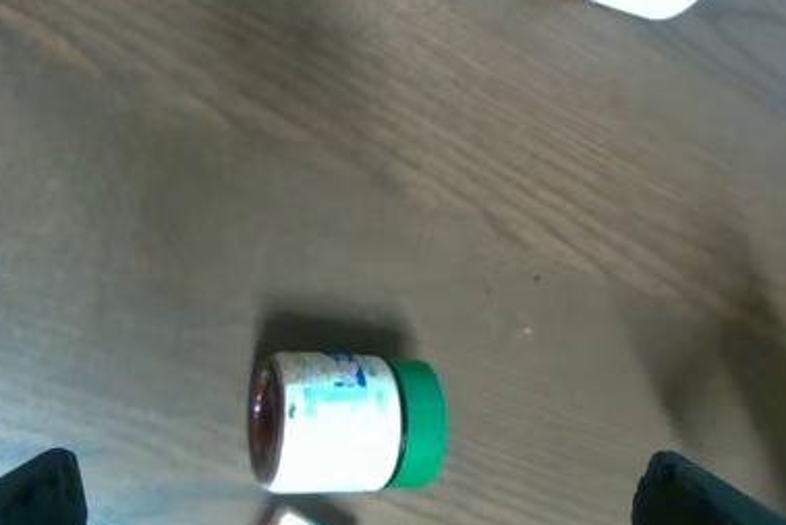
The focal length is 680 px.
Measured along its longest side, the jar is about 99 millimetres.
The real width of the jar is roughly 63 millimetres.
